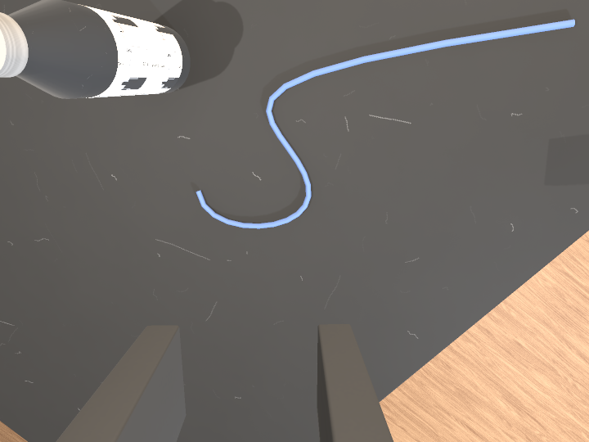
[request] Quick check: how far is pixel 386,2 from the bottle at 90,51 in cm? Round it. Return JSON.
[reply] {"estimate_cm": 21}
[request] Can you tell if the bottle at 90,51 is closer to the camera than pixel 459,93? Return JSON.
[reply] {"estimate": true}
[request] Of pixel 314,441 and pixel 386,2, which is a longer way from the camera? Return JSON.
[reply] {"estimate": "pixel 314,441"}
